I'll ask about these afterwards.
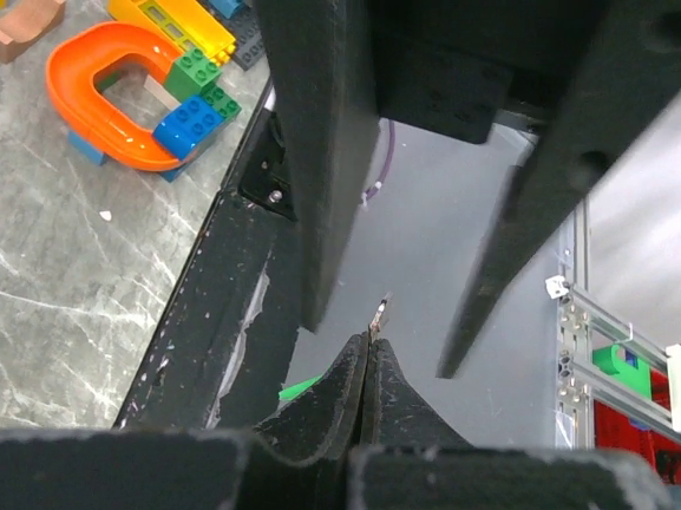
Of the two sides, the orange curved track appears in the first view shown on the left.
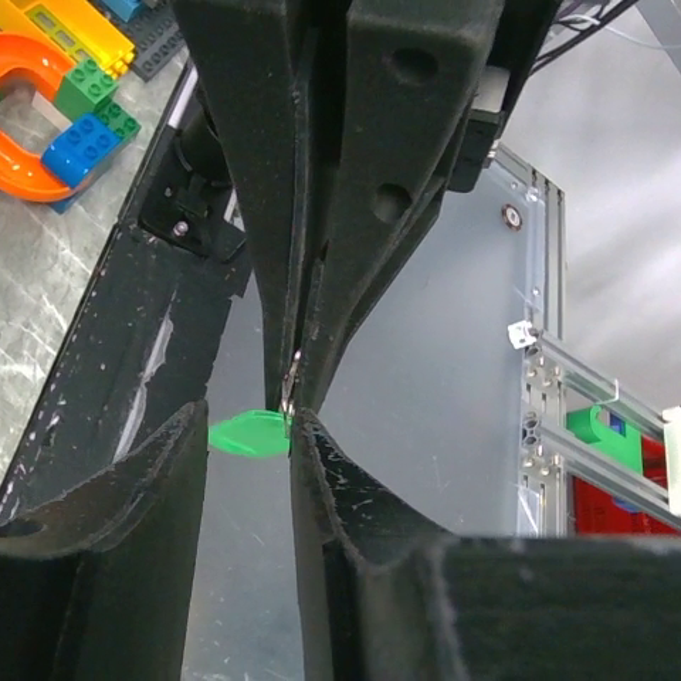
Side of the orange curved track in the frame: left.
